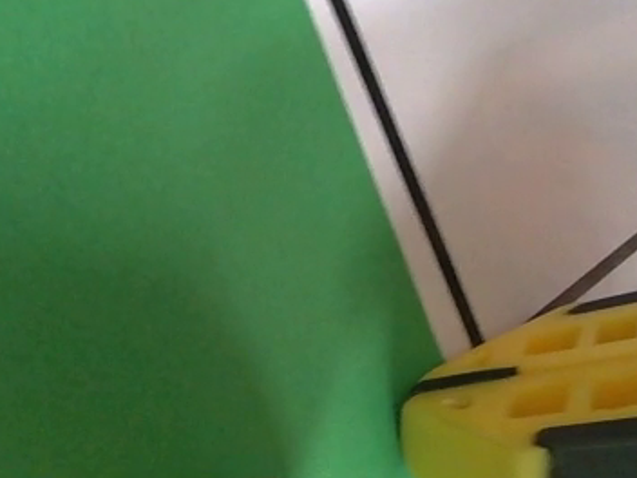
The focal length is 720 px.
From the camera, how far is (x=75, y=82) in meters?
0.111

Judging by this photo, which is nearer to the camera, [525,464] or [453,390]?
[525,464]

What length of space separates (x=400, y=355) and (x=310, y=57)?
2.34 inches

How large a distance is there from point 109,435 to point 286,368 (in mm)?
32

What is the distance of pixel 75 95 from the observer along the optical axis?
4.38 inches

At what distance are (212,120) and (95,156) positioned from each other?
2.1 cm

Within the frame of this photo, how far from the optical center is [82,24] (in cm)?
11.2

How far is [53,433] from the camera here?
0.107 metres

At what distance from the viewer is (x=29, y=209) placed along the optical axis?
0.107 meters

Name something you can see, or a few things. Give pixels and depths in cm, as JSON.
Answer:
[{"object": "paper", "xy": [75, 180], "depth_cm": 11.1}]

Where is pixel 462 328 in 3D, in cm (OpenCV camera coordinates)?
(3.0, 1.9, 14.9)

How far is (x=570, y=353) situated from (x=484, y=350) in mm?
19

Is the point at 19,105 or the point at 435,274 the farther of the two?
the point at 435,274

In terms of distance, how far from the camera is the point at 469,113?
0.152m

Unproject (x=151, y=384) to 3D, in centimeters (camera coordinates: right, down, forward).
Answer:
(-2.7, 2.3, 11.5)

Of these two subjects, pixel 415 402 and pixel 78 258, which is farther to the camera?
pixel 415 402

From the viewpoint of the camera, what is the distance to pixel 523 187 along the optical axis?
0.159 metres

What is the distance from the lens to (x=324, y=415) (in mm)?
131
